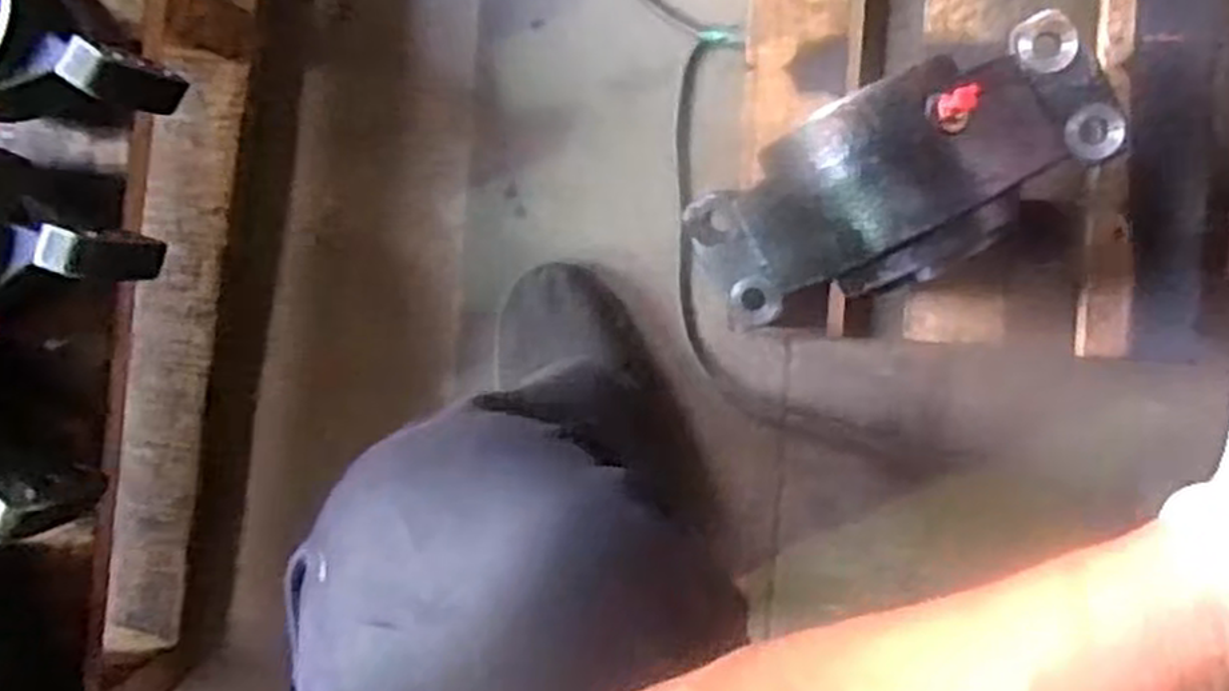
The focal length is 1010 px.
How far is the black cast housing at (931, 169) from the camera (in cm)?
52.2
